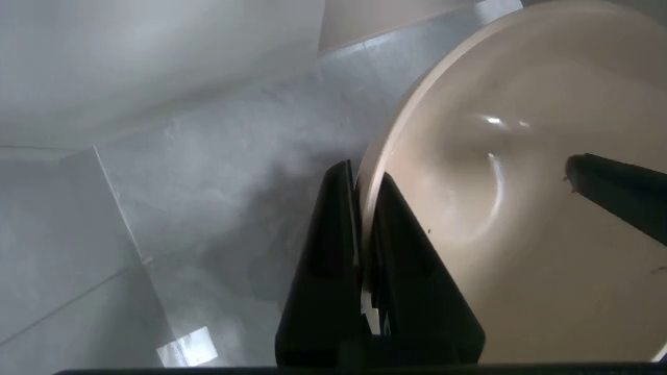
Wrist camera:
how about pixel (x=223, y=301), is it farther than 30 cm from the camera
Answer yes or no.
Yes
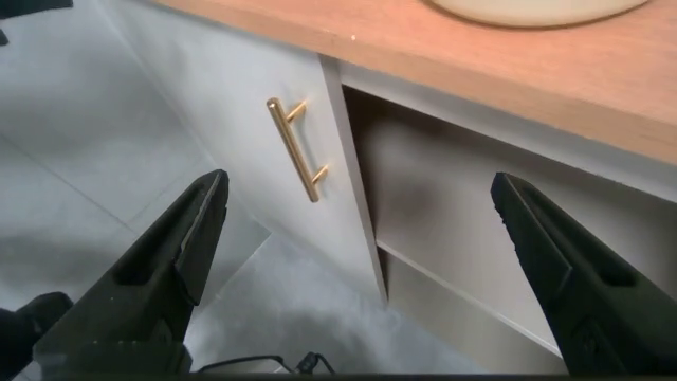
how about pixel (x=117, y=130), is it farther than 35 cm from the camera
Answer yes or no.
Yes
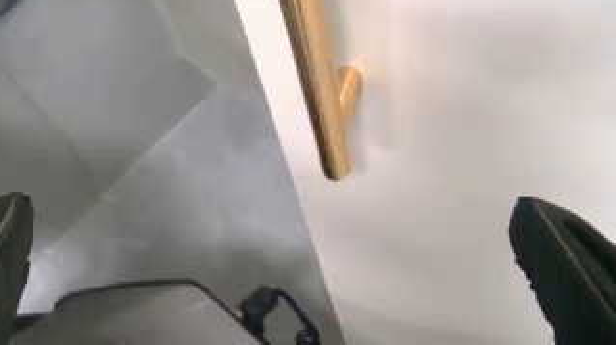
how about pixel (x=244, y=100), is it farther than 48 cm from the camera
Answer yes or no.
Yes
